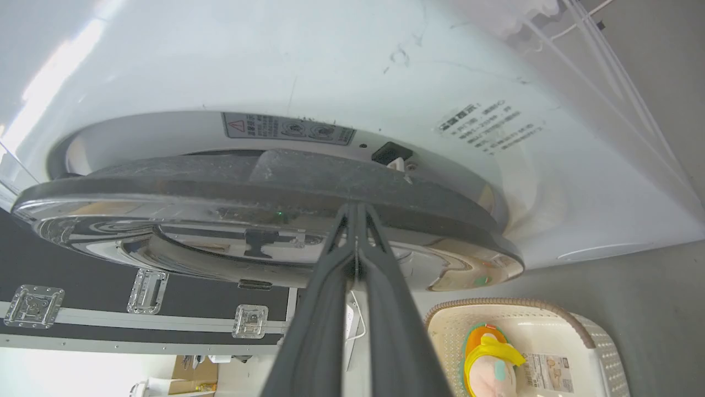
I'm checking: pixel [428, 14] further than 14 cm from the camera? no
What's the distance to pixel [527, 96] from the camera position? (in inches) 4.3 in
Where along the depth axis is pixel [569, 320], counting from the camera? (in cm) 33.3 cm
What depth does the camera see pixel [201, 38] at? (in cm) 9.4 cm
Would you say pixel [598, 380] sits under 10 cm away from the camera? no
